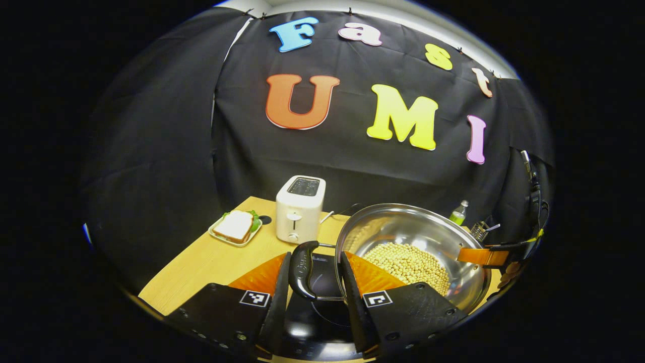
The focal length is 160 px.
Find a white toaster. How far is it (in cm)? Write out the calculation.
Pixel: (300, 209)
Edge pixels: (275, 206), (320, 212)
Span in the image = sqrt((320 - 275)**2 + (212 - 206)**2) = 45 px
Real span ~ 11.5 cm
Distance from the camera = focal length * real span / span in the image = 160 * 11.5 / 45 = 40.9 cm
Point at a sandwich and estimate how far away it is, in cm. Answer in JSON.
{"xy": [235, 228], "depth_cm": 39.1}
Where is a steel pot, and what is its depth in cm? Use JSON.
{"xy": [418, 237], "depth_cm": 22.5}
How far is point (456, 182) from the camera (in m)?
0.584
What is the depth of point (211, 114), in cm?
56.1
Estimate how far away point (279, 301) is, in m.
0.064
